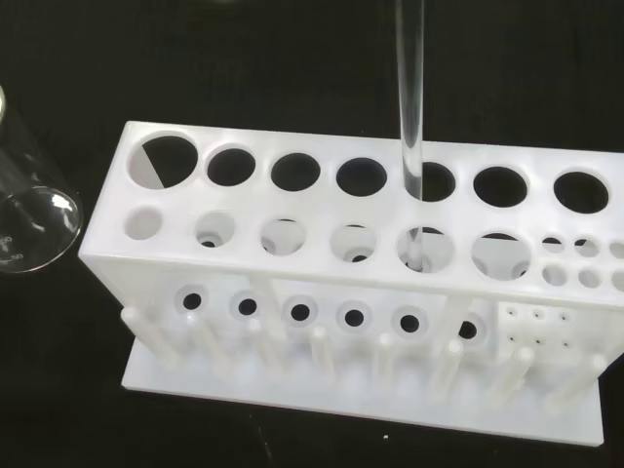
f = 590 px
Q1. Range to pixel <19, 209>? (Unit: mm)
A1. ~301mm

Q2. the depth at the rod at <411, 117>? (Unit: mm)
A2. ~209mm

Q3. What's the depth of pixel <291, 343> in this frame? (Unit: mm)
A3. ~303mm

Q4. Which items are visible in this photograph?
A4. A white test tube rack, a slender clear rod or tube, and part of a clear glass vessel are visible on a dark surface.

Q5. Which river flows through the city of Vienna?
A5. The Danube

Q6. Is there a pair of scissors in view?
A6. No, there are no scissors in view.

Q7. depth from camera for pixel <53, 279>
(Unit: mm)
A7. ~334mm

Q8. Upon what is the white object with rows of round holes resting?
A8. A dark surface

